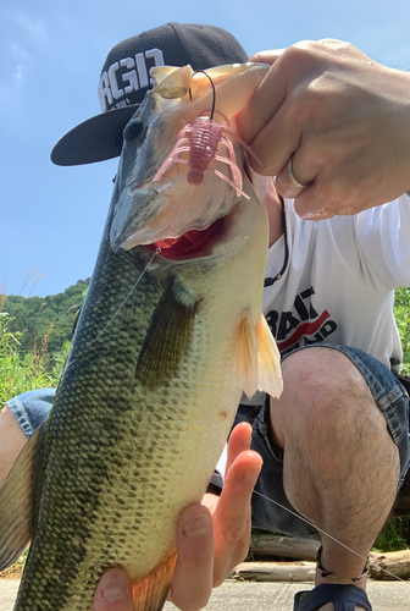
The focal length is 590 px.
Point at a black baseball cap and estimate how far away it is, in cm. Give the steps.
Location: (137, 82)
Endpoints: (51, 160), (212, 26)
Span in pixels = √((212 − 51)² + (160 − 26)²) = 209 px
Actual span ≈ 24.5 cm
Distance = focal length × actual span ÷ span in pixels = 590 × 24.5 ÷ 209 = 69.2 cm
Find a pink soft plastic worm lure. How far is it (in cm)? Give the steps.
Location: (205, 152)
Endpoints: (176, 143), (236, 161)
Span in pixels = √((236 − 176)² + (161 − 143)²) = 63 px
Actual span ≈ 3.5 cm
Distance = focal length × actual span ÷ span in pixels = 590 × 3.5 ÷ 63 = 32.8 cm
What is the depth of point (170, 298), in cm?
37.8
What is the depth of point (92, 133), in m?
0.664
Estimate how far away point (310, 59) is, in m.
0.340
